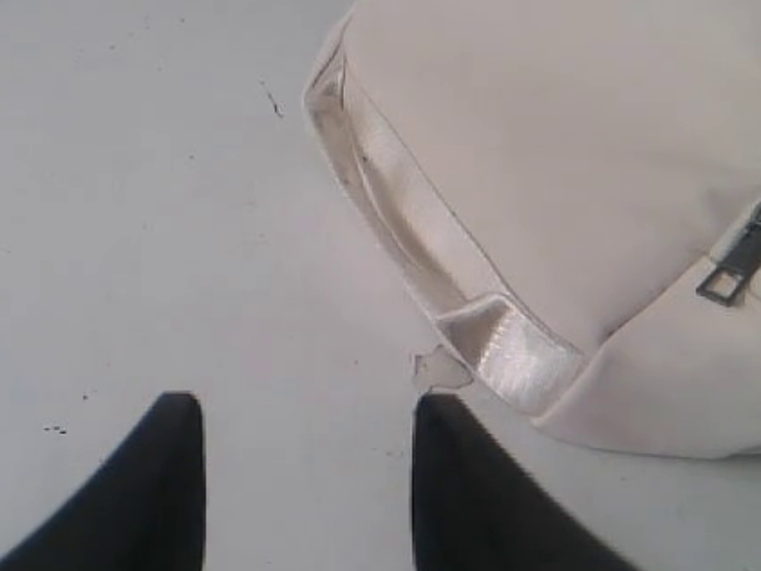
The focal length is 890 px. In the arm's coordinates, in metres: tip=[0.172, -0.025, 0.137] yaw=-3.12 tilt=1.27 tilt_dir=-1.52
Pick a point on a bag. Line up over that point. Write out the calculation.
Bag: pixel (590, 100)
Spot straight below the gripper: below the image
Offset right in the image ≈ 0.087 m
Offset up in the image ≈ 0.176 m
Image right, in the arm's axes = (cos(yaw), sin(yaw)) = (cos(-3.12), sin(-3.12)) = (-1.000, -0.022)
Image up, in the arm's axes = (-sin(yaw), cos(yaw)) = (0.022, -1.000)
Move = offset right · image right + offset up · image up = 0.087 · (-1.000, -0.022) + 0.176 · (0.022, -1.000) = (-0.083, -0.178) m
Goal = tip + move = (0.172, -0.025) + (-0.083, -0.178) = (0.089, -0.203) m
Distance to move = √((-0.083)² + (-0.178)²) = 0.196 m
Lined up before moving (within 0.02 m)? 0.196 ≥ 0.02, so no
